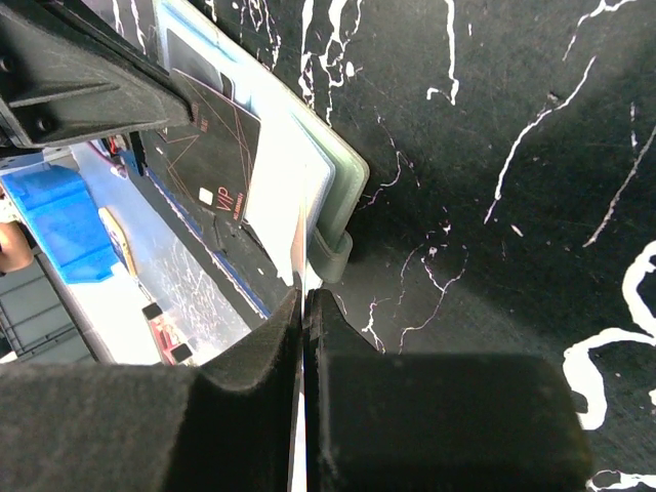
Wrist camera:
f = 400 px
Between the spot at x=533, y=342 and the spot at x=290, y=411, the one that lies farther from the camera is the spot at x=533, y=342.
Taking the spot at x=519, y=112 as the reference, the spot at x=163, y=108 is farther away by 9.4 centimeters.
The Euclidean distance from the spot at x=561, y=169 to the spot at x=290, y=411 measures 9.5 centimeters.
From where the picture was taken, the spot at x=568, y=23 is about 8.9 centimeters away.
